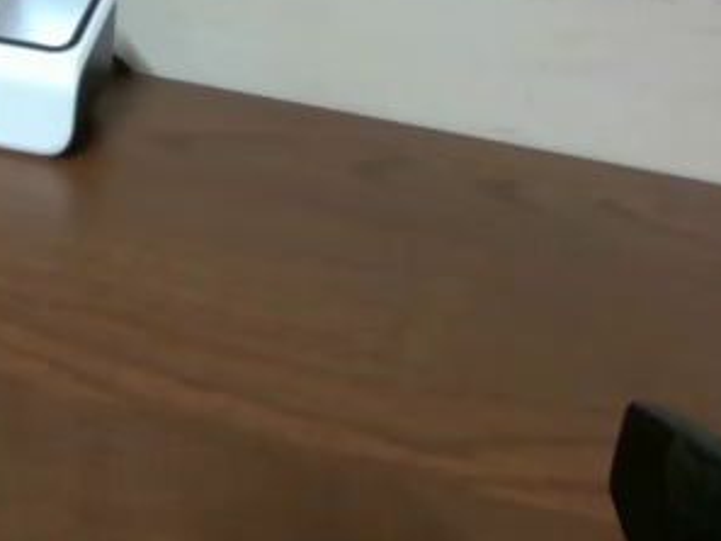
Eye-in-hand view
- Where along the depth axis is point column 241, row 137, counting from the camera in mm?
- 540 millimeters
- How far back from the lens is point column 435, row 537 in mm?
- 308 millimeters
- Please report the distance between the lens and point column 217, row 27. In mm, please.
- 570 millimeters
- Point column 8, row 418 and point column 188, row 243: distance in mm?
- 152 millimeters
- Can you tell me whether point column 188, row 243 or point column 661, row 20 is closer to the camera?
- Point column 188, row 243
